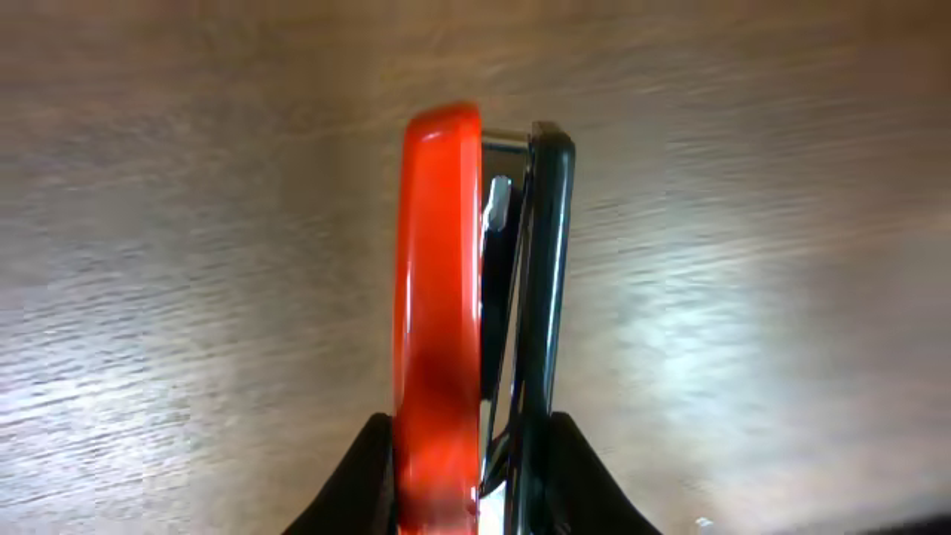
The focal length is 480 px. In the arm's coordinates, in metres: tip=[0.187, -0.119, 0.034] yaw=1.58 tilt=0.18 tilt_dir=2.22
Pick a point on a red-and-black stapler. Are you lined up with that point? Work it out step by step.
Red-and-black stapler: pixel (448, 268)
Going straight down, the gripper lands at: (472, 439)
Error right in the picture ≈ -0.006 m
Error up in the picture ≈ 0.041 m
Picture right, in the arm's axes = (cos(yaw), sin(yaw)) = (cos(1.58), sin(1.58)) = (-0.009, 1.000)
Picture up, in the arm's axes = (-sin(yaw), cos(yaw)) = (-1.000, -0.009)
Move = error right × picture right + error up × picture up = -0.006 × (-0.009, 1.000) + 0.041 × (-1.000, -0.009) = (-0.041, -0.006) m
Goal = tip + move = (0.187, -0.119) + (-0.041, -0.006) = (0.146, -0.125) m
Length of the move = √((-0.041)² + (-0.006)²) = 0.041 m
Lined up (within 0.02 m)? 0.041 ≥ 0.02, so no
